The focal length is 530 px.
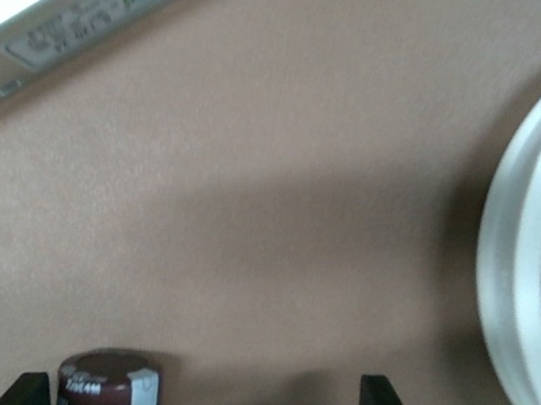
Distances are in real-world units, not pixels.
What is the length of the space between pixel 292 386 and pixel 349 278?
38mm

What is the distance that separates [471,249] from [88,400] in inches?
4.71

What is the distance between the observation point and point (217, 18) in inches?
6.44

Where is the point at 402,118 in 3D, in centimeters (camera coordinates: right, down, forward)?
(4.0, -2.6, 16.5)

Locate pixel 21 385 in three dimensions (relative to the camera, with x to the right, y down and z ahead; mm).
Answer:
(-67, 49, 136)

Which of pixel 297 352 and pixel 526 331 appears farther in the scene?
pixel 297 352

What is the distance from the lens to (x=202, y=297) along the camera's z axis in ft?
0.538

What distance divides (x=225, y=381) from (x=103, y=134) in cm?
8.7

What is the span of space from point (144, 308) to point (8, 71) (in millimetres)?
82

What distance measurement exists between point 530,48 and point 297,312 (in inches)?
4.29

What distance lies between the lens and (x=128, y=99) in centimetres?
16.3

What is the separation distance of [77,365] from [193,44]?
0.334ft

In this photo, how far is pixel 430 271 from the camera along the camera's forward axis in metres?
0.166

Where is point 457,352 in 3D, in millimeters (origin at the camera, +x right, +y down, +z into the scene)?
(58, 47, 166)

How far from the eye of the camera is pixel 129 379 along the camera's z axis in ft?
0.451

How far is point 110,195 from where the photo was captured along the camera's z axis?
0.534 ft

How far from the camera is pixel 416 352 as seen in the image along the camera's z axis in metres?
0.166

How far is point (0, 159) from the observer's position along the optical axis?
0.530ft

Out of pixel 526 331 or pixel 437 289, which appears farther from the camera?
pixel 437 289

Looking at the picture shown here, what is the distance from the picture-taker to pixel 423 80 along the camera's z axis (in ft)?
0.543

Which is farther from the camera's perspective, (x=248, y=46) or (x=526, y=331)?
(x=248, y=46)
